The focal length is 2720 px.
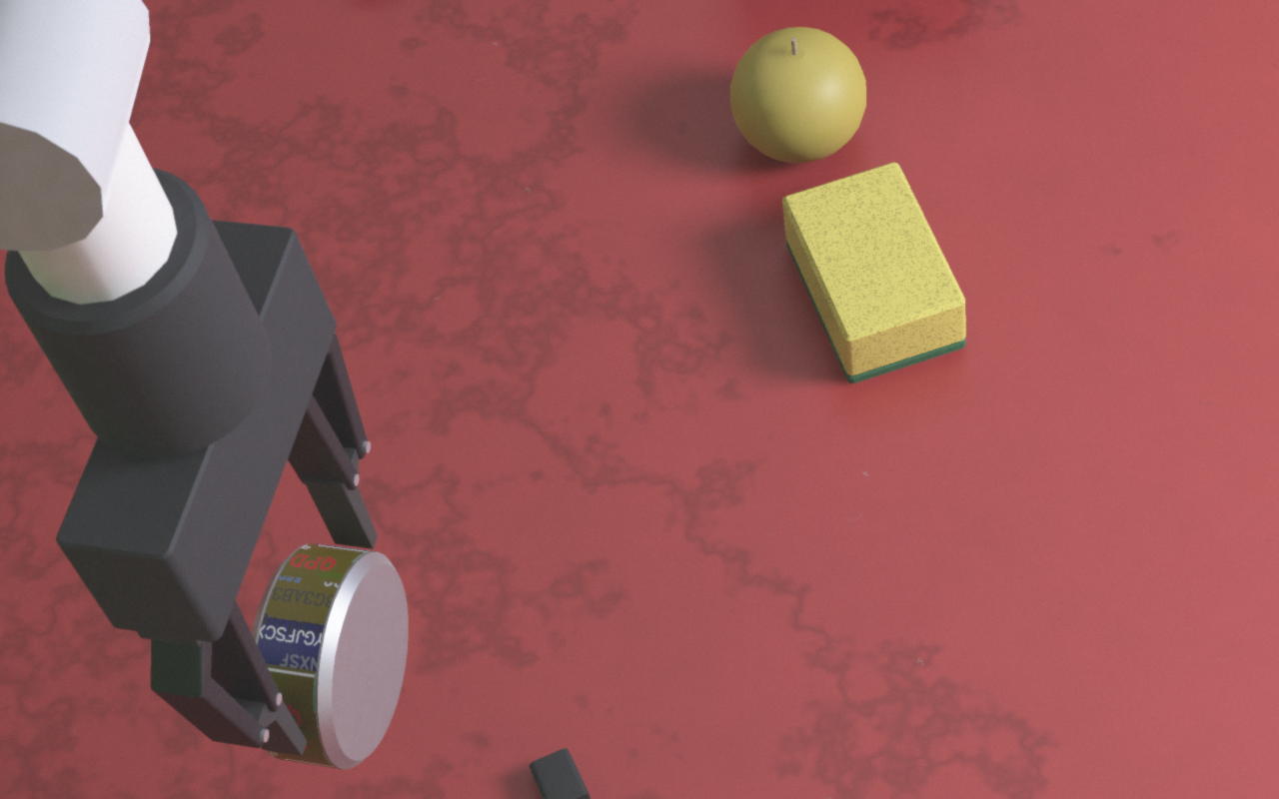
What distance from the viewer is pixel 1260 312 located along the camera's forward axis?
128.0 cm

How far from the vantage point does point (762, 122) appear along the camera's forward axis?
1321 mm

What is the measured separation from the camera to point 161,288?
0.830 meters

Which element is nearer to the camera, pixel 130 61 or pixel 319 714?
pixel 130 61

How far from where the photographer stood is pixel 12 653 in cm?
124.5

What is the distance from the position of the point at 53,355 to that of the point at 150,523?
6.5cm

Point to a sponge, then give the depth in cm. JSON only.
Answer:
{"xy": [874, 273], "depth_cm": 126.9}

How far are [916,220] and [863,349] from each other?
0.234ft

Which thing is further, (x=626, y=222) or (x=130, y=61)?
(x=626, y=222)

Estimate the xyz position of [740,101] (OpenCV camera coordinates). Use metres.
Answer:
(0.050, -0.146, 1.328)

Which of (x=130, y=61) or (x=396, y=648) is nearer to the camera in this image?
(x=130, y=61)

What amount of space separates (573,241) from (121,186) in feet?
1.825

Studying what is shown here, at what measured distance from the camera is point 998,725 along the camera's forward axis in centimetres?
117.4

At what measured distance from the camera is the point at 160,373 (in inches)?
33.42

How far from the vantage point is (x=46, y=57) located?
2.494 feet

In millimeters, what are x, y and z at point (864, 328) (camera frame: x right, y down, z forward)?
(104, -33, 1252)

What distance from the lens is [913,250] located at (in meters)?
1.274

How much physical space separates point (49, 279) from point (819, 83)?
56.6cm
